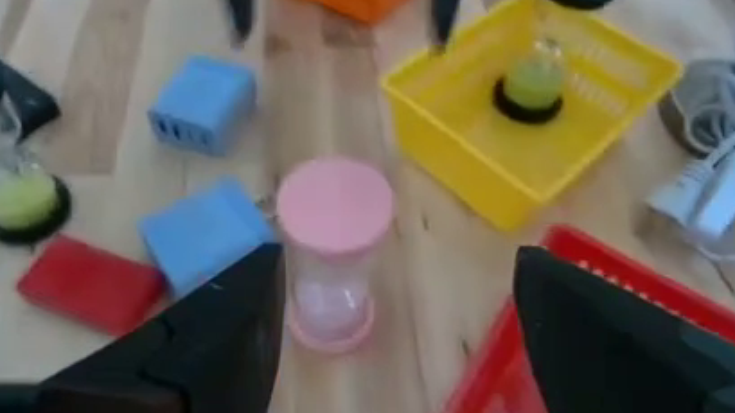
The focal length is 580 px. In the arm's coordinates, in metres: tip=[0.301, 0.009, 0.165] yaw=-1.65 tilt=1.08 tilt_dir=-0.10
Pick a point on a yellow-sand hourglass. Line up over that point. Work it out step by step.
Yellow-sand hourglass: at (534, 79)
Spot straight below the gripper: below the image
Gap right in the image ≈ 0.115 m
Gap up in the image ≈ 0.229 m
Image right, in the arm's axes = (cos(yaw), sin(yaw)) = (cos(-1.65), sin(-1.65)) = (-0.079, -0.997)
Image up, in the arm's axes = (-sin(yaw), cos(yaw)) = (0.997, -0.079)
Move = gap right × image right + gap up × image up = 0.115 × (-0.079, -0.997) + 0.229 × (0.997, -0.079) = (0.219, -0.133) m
Target = tip + move = (0.301, 0.009) + (0.219, -0.133) = (0.520, -0.124) m
Distance to move = √(0.219² + (-0.133)²) = 0.256 m
Lined up before moving (within 0.02 m)? 0.256 ≥ 0.02, so no
